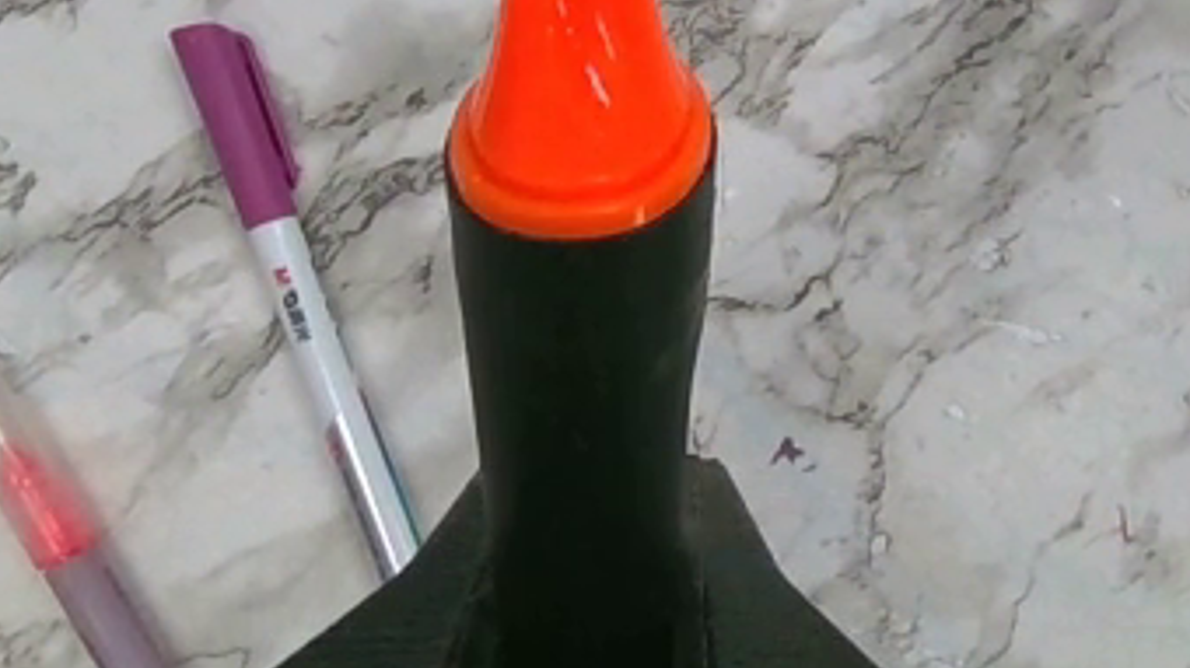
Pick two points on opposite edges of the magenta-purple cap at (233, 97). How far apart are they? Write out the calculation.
True size ≈ 4.0 cm
Edge pixels: (206, 25), (280, 218)
Size in the image = √((280 - 206)² + (218 - 25)²) = 207 px
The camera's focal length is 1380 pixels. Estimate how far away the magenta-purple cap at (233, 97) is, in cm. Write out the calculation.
Distance = focal length × true size / size in the image = 1380 × 4.0 / 207 = 26.7 cm
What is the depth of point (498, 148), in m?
0.078
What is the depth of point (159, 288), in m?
0.273
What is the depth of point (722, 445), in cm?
28.9
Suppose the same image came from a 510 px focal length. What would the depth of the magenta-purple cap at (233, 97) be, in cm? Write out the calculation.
Distance = focal length × true size / size in the image = 510 × 4.0 / 207 = 9.9 cm
